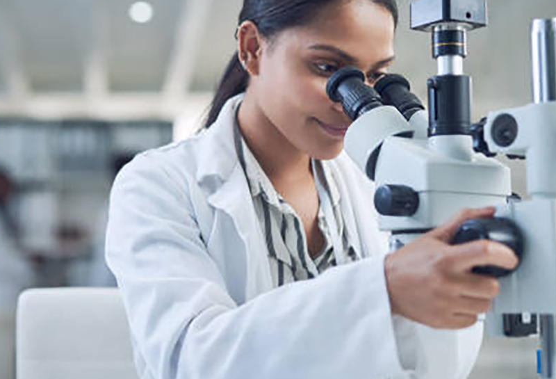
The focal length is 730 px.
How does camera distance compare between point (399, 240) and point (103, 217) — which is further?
point (103, 217)

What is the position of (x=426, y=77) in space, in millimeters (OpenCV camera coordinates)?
(148, -112, 727)

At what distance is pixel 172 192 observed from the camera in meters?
1.07

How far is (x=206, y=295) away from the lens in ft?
2.91

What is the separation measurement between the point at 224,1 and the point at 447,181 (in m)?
2.74

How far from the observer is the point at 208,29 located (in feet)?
11.3

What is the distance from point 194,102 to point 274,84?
1968mm

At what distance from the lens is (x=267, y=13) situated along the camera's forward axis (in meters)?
1.11

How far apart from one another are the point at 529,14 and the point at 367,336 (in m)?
2.73

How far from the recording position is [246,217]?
1.09m

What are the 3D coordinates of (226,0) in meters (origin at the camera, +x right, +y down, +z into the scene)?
(-0.23, -0.83, 3.21)

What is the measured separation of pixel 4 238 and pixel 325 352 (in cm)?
268

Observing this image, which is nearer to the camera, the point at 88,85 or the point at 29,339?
the point at 29,339

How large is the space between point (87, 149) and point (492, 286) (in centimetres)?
324

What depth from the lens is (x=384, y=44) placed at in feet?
3.39

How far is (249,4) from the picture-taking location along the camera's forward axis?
1.17 metres

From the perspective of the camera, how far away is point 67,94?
146 inches

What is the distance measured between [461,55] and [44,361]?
2.91 feet

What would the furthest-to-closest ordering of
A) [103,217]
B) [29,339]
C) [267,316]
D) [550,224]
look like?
1. [103,217]
2. [29,339]
3. [267,316]
4. [550,224]

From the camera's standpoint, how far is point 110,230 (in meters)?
1.05

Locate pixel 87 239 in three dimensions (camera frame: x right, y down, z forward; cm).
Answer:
(-86, 23, 334)

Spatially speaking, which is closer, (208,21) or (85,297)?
(85,297)

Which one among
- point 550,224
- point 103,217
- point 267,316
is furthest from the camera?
point 103,217
